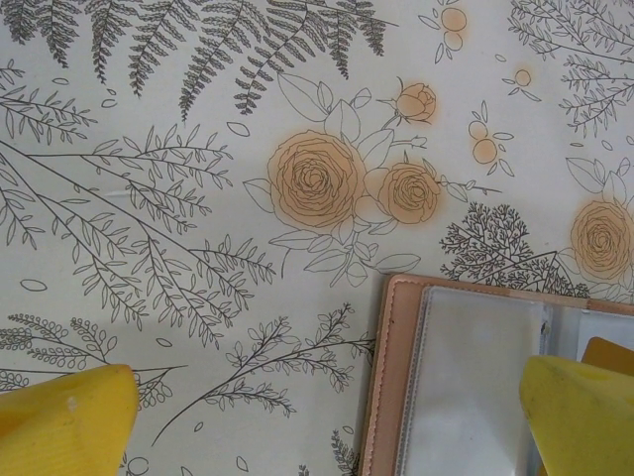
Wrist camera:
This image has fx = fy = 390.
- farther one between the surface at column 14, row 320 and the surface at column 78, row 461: surface at column 14, row 320
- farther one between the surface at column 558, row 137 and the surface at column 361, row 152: surface at column 558, row 137
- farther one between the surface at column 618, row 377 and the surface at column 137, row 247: surface at column 137, row 247
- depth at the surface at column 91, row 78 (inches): 5.4
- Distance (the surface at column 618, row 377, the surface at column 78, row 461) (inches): 4.3
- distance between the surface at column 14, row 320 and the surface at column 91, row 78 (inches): 3.5
